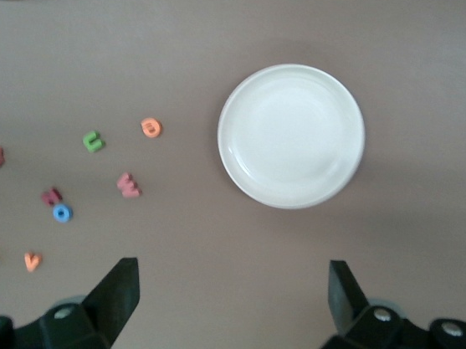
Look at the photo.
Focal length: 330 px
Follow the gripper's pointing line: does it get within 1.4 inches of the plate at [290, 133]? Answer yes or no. no
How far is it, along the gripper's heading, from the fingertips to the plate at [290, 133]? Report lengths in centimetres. 30.5 centimetres
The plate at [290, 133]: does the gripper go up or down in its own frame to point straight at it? up
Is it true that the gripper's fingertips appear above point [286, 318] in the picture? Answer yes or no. yes
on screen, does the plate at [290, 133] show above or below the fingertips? above
